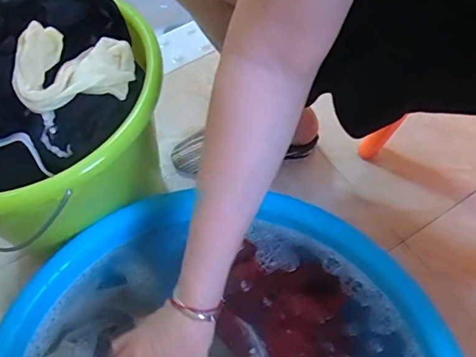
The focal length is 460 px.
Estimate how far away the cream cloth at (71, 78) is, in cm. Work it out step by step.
Edge pixels: (13, 69), (135, 69)
True size ≈ 12.5 cm
Size in pixels = 135 - 13 = 122 px
Depth = focal length * true size / size in pixels = 460 * 12.5 / 122 = 47.1 cm
